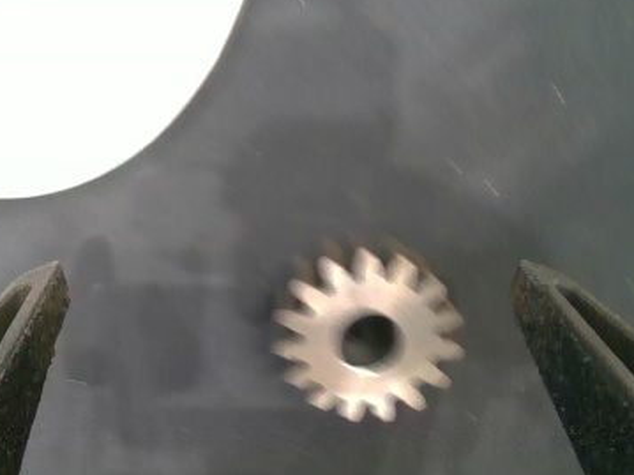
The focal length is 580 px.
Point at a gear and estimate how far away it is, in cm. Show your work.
Location: (382, 357)
Edge pixels: (299, 301), (446, 374)
Apparent span = √((446 − 299)² + (374 − 301)²) = 164 px
Actual span ≈ 3.9 cm
Distance = focal length × actual span / apparent span = 580 × 3.9 / 164 = 13.8 cm
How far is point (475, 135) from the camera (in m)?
0.140
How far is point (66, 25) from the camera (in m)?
0.131
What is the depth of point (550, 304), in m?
0.111
